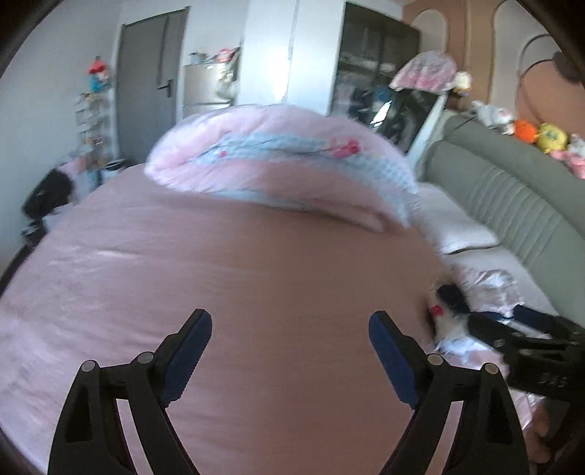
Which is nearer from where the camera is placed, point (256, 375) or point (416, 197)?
point (256, 375)

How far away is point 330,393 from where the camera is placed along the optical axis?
30.8cm

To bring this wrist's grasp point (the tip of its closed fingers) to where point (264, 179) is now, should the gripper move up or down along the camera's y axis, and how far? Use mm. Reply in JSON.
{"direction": "up", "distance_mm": 252}

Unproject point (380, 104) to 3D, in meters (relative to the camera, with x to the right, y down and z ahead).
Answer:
(0.835, -1.340, 1.653)

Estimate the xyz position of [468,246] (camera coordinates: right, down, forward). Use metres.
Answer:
(0.719, -0.012, 0.698)

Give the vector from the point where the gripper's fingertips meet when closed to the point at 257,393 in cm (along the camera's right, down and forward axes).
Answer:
(-5.0, 18.9, 16.6)

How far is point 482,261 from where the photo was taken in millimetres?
616

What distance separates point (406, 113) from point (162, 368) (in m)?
2.44

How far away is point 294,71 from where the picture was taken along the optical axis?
4.587 ft

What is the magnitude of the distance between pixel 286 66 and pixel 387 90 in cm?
94.7

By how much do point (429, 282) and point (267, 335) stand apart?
46.9cm

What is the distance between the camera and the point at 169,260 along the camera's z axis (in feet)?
1.64

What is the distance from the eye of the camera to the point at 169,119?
5.917 ft

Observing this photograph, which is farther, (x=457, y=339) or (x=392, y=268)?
(x=392, y=268)

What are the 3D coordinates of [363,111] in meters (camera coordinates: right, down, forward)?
(0.677, -1.258, 1.702)

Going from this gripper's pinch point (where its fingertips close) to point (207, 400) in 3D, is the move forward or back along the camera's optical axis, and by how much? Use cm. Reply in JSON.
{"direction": "forward", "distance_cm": 14.2}

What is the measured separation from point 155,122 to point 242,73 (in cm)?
112.1

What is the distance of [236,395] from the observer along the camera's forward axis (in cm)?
28.9

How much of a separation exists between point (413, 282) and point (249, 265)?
435 mm

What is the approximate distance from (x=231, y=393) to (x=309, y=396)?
12.1cm

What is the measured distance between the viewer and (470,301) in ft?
1.03

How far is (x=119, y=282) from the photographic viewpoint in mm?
415

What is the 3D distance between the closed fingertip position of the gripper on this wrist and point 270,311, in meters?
0.31

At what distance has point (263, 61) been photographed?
4.350 feet

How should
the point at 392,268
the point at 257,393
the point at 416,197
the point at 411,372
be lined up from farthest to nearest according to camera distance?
the point at 416,197 > the point at 392,268 > the point at 257,393 > the point at 411,372

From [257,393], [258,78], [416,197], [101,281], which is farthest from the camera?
[258,78]

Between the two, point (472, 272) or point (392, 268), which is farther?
point (392, 268)
